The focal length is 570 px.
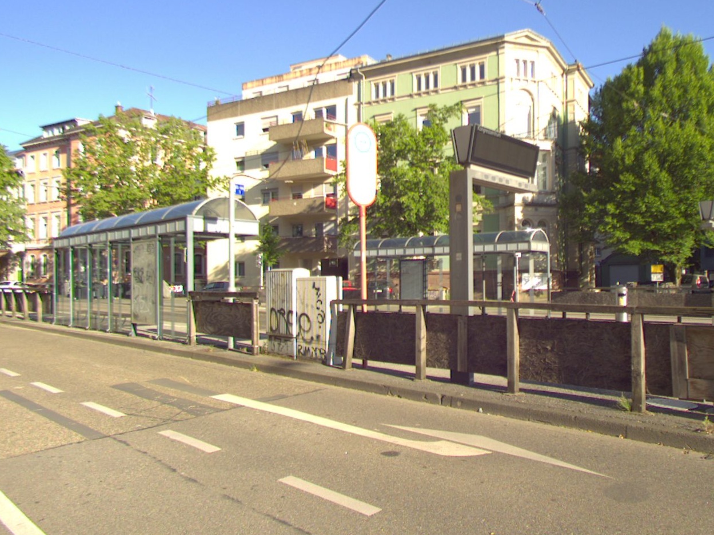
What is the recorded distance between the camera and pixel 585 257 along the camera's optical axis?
3902 centimetres

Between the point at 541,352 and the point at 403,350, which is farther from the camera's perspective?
the point at 403,350

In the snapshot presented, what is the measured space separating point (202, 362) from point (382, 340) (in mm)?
3851

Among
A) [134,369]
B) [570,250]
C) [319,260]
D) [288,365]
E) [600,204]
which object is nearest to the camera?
[288,365]

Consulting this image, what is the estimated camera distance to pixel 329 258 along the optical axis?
139 ft

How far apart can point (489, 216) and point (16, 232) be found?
152ft

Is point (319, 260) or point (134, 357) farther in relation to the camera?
point (319, 260)

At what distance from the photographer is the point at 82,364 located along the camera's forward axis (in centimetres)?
1065

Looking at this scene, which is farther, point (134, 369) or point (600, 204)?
point (600, 204)

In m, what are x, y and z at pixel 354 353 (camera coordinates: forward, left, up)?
(8.41, 0.02, -1.22)

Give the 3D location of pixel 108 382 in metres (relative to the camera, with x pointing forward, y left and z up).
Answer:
(8.69, 3.54, -1.62)

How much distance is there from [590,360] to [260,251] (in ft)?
117

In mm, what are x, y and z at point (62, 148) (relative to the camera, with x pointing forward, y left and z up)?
(61854, 29660, 11775)

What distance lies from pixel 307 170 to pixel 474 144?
116ft

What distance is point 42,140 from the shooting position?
216 feet

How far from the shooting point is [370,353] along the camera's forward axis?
8120mm

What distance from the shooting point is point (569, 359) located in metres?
5.83

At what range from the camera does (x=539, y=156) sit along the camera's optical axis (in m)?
8.06

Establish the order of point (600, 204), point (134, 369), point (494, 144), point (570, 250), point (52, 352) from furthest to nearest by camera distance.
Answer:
point (570, 250) > point (600, 204) > point (52, 352) > point (134, 369) > point (494, 144)

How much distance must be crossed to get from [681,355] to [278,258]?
3645 centimetres

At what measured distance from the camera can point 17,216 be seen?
192ft

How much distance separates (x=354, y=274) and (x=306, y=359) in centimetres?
3173

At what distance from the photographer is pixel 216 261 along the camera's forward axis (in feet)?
160
